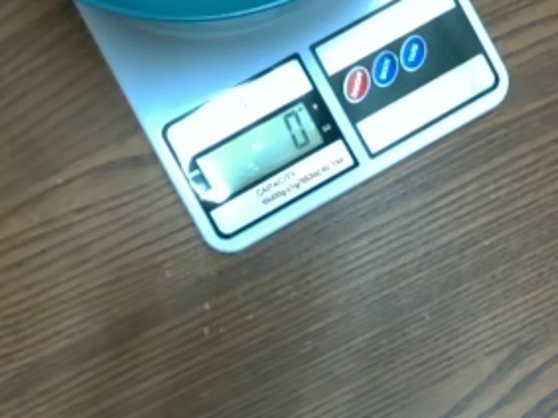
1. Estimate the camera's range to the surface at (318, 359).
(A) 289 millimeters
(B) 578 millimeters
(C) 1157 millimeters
A
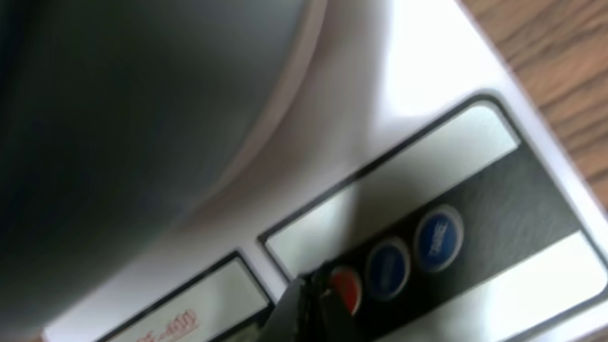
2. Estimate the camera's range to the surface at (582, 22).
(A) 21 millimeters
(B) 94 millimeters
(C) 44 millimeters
B
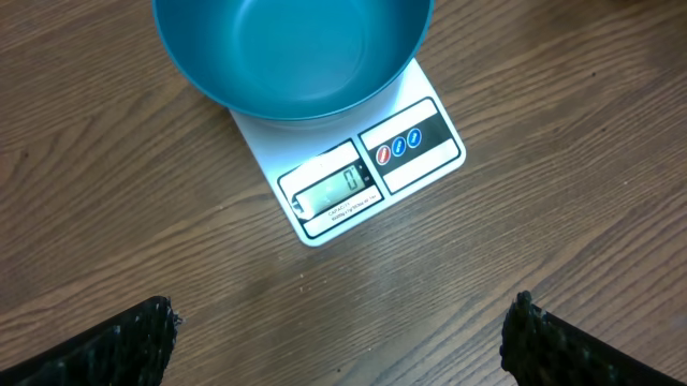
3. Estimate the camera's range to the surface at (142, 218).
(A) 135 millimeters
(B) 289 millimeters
B
